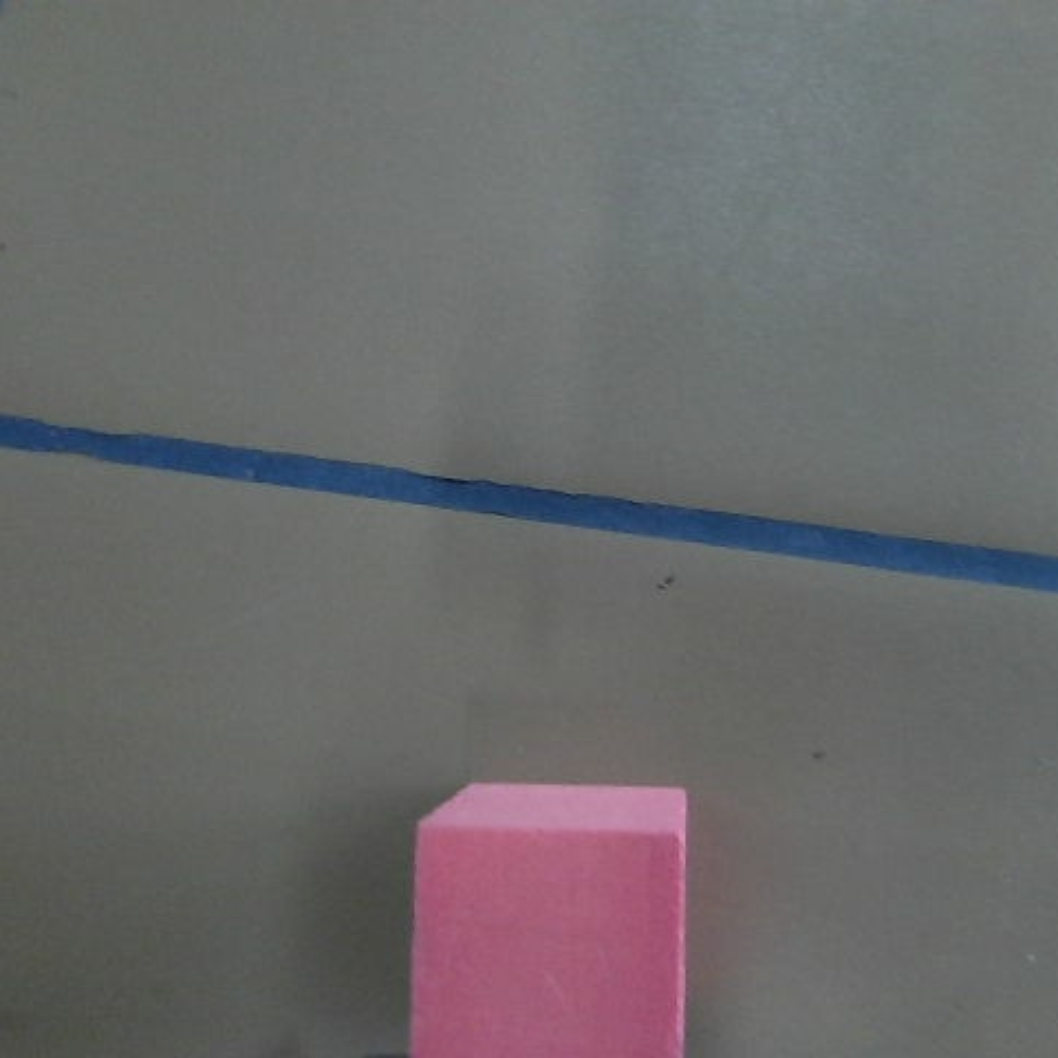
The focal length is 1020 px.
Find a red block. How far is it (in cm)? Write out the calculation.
Location: (552, 887)
Opposite edges: (415, 921), (684, 921)
Size in the image = 684 − 415 = 269 px
Real size ≈ 6.1 cm
Depth = focal length × real size ÷ size in the image = 1020 × 6.1 ÷ 269 = 23.1 cm
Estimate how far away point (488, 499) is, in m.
0.301
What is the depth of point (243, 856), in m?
0.296
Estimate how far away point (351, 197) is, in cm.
31.2
